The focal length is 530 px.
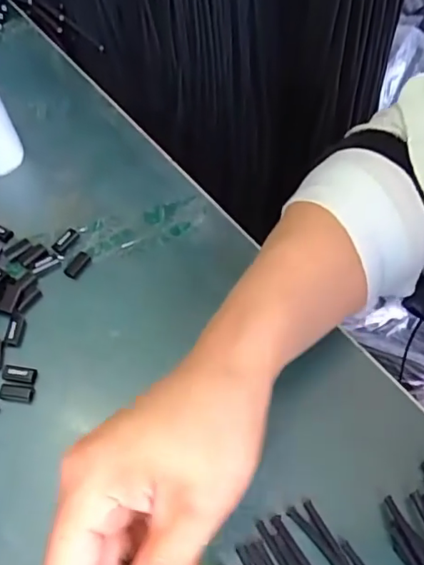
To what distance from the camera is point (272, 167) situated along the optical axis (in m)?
0.64

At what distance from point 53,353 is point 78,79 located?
256mm

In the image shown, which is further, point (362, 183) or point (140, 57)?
point (140, 57)

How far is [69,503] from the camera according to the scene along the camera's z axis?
18.2 cm

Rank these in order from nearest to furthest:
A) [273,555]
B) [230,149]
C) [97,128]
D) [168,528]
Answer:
1. [168,528]
2. [273,555]
3. [97,128]
4. [230,149]

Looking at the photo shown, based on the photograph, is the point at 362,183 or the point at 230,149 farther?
the point at 230,149

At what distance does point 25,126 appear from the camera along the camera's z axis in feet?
1.49

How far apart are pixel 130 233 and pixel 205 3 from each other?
245 mm

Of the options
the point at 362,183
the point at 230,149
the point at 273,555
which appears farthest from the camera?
the point at 230,149

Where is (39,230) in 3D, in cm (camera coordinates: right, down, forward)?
(-12.3, -3.4, 39.1)

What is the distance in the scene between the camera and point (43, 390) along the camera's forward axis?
0.32 metres

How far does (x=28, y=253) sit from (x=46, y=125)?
0.435ft

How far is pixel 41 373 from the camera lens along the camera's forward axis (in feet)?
1.06

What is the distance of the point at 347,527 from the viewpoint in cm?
26.1

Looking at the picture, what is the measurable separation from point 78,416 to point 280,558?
0.14 meters

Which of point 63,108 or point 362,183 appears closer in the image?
point 362,183

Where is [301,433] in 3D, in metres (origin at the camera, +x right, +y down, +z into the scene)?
(0.051, 0.086, 0.287)

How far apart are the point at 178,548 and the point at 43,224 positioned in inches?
10.77

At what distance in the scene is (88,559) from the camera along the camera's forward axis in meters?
0.18

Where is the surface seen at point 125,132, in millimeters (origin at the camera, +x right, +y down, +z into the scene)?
(-69, -114, 445)

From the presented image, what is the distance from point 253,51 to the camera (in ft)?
1.83

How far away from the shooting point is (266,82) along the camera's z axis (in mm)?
581

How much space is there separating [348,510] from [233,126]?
44.7 centimetres
